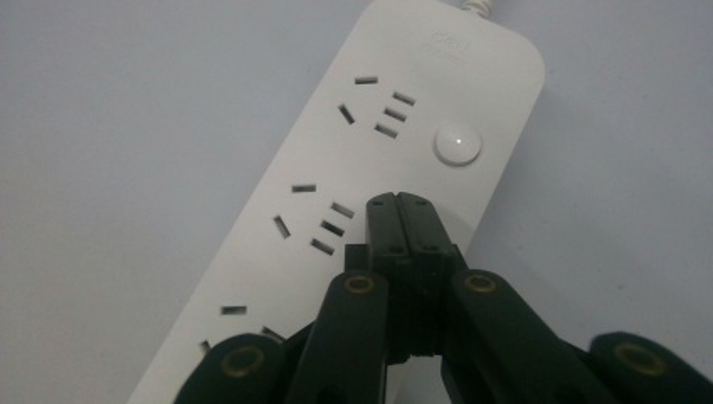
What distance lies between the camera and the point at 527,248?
0.137m

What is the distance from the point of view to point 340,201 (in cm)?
11.3

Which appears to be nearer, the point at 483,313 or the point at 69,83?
the point at 483,313

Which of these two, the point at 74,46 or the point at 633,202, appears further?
the point at 74,46

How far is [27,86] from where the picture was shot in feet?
0.546

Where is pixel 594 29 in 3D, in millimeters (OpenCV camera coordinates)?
(102, -74, 155)

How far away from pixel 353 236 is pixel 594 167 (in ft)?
0.334

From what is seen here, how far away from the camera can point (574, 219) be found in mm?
138

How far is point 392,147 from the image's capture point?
0.381 feet

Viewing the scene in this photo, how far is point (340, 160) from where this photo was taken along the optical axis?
11.6 cm

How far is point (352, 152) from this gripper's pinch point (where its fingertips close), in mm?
25

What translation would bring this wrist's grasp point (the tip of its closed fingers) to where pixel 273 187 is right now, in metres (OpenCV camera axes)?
(-0.035, -0.011, 0.003)

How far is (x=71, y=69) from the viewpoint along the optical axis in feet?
0.548

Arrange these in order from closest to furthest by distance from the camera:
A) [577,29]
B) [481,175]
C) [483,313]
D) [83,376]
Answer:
1. [483,313]
2. [481,175]
3. [83,376]
4. [577,29]

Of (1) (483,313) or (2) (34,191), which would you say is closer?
(1) (483,313)

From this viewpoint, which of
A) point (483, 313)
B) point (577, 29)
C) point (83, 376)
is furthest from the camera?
point (577, 29)

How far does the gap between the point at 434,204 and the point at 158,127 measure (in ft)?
0.405

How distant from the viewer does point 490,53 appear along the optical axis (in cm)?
12.1

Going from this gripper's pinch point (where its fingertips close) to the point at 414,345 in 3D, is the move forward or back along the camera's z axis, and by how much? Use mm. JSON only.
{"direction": "back", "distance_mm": 38}

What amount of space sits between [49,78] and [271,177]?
0.439ft

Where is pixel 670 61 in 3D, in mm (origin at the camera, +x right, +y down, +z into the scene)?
(130, -58, 150)

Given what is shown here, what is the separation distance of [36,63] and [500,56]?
0.667ft

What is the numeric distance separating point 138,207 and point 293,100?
0.078 m

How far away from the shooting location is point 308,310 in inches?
4.19

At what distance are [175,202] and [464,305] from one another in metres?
0.128

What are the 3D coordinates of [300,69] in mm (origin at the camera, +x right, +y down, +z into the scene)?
(-24, -58, 160)

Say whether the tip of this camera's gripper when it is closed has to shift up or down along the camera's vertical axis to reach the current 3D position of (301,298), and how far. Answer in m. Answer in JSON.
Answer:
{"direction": "down", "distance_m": 0.022}
